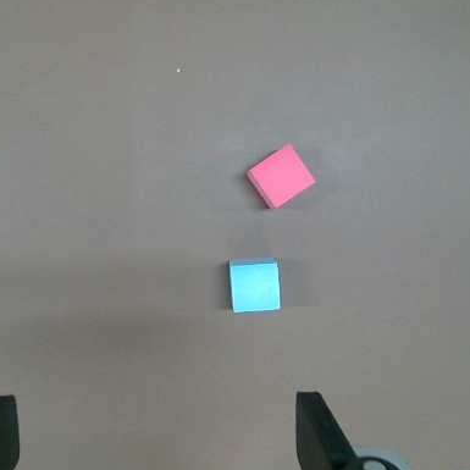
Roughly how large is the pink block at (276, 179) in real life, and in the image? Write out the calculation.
Real size ≈ 6.5 cm
Opposite edges: (259, 191), (303, 162)
Size in the image = √((303 − 259)² + (191 − 162)²) = 53 px
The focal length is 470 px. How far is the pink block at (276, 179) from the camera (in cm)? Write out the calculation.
Distance from the camera = focal length × real size ÷ size in the image = 470 × 6.5 ÷ 53 = 57.6 cm
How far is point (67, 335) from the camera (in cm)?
67.3
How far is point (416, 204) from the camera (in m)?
0.636
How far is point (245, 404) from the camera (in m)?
0.665
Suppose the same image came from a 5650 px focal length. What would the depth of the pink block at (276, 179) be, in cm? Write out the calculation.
Distance from the camera = focal length × real size ÷ size in the image = 5650 × 6.5 ÷ 53 = 692.9 cm
